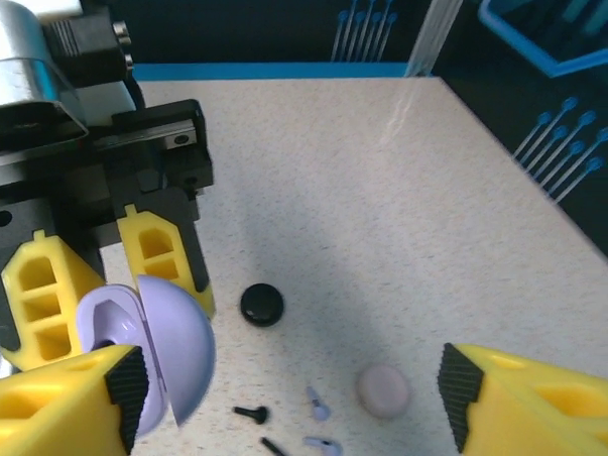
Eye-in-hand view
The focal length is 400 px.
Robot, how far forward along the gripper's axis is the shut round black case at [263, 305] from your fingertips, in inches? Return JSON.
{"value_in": 10.4}
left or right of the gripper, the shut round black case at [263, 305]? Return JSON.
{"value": "left"}
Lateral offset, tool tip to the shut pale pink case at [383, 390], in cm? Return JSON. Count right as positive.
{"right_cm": 9.0}
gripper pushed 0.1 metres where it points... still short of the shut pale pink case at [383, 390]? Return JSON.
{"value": true}
